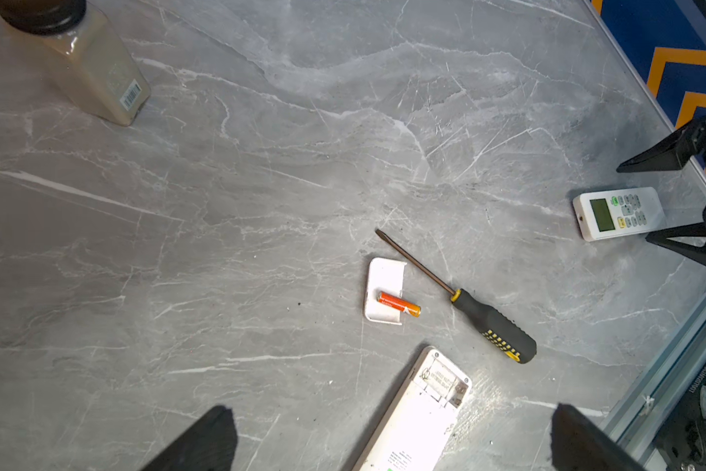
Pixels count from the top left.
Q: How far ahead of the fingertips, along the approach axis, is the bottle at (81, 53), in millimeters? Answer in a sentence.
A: The forward offset of the bottle at (81, 53) from the gripper's fingertips along the approach axis is 187 mm.
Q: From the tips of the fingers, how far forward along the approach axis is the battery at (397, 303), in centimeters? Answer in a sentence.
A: Looking down the gripper's axis, the fingertips are behind the battery at (397, 303) by 18.9 cm.
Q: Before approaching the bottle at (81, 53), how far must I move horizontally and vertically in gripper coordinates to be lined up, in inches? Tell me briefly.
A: Go 8.0 in to the left and 3.6 in up.
